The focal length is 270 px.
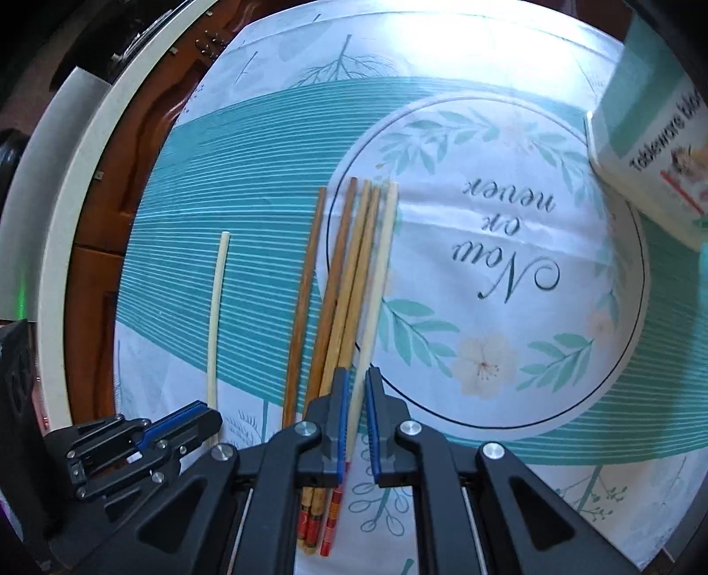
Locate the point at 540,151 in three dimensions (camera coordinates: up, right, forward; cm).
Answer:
(8.7, 10.6, 10.8)

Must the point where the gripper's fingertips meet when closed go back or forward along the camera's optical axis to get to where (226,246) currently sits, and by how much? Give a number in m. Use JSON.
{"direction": "forward", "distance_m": 0.031}

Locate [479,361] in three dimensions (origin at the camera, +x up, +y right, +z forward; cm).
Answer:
(-2.6, 5.8, 11.4)

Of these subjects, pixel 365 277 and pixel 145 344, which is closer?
pixel 365 277

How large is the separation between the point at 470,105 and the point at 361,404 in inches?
7.20

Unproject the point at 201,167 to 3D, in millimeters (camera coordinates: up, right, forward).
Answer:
(115, -130, 180)

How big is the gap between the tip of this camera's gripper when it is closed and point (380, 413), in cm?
4.6

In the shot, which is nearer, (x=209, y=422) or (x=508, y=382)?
(x=508, y=382)

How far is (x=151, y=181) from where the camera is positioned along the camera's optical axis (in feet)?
0.68

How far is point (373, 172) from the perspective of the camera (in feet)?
0.44

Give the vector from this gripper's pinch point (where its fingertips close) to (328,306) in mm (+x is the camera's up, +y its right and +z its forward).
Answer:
(35, -15, 4)

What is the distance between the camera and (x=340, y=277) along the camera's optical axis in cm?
13.5

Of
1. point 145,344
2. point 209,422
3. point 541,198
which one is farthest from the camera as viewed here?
point 145,344

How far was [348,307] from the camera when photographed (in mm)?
132

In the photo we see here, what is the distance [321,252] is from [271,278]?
33mm

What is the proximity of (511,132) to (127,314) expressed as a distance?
0.35 meters

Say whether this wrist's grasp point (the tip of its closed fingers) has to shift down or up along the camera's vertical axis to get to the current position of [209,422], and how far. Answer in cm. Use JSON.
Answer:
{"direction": "down", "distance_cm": 3.5}

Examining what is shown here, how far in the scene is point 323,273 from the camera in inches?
5.48

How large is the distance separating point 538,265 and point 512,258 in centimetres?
1.4

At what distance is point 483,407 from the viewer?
0.11 m

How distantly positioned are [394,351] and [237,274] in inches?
4.11

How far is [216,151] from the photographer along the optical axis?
0.579 feet

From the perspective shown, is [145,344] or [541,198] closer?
[541,198]

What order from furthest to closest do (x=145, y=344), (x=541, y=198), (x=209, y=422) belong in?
(x=145, y=344)
(x=209, y=422)
(x=541, y=198)

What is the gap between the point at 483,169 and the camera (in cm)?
11.8

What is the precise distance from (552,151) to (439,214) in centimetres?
8.6

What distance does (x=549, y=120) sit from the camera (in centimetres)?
10.6
